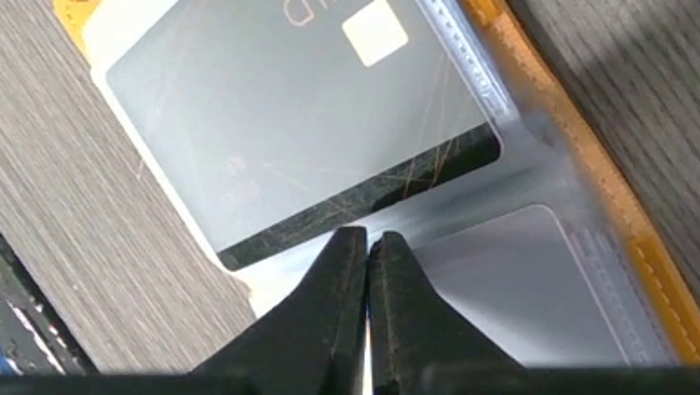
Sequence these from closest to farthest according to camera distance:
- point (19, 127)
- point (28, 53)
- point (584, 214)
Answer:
point (584, 214)
point (28, 53)
point (19, 127)

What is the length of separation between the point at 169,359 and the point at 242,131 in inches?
4.56

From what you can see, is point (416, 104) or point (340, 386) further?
point (416, 104)

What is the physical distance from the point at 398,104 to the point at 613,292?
1.82 inches

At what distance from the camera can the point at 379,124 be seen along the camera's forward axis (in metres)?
0.135

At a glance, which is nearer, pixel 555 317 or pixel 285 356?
pixel 285 356

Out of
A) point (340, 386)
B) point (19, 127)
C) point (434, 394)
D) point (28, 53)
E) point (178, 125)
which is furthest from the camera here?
point (19, 127)

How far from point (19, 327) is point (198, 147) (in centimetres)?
17.9

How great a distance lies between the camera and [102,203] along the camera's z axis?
22.9cm

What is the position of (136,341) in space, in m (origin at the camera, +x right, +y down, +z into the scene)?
(-0.068, 0.046, 0.256)

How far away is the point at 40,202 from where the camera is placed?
251 mm

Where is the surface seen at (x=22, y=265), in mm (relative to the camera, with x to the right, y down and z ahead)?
(-116, 24, 285)

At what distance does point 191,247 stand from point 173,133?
0.161ft

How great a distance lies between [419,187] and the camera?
13.6 centimetres

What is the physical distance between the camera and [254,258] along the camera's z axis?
175 mm

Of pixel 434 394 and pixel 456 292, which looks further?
pixel 456 292

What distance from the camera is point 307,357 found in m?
0.086

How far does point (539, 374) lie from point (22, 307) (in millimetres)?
295

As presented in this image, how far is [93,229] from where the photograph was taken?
0.238 metres

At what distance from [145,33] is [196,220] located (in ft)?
0.144

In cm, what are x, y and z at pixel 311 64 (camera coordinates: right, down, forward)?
(-0.7, -2.4, 13.8)

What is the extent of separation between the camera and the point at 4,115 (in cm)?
24.0

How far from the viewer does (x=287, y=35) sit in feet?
0.453
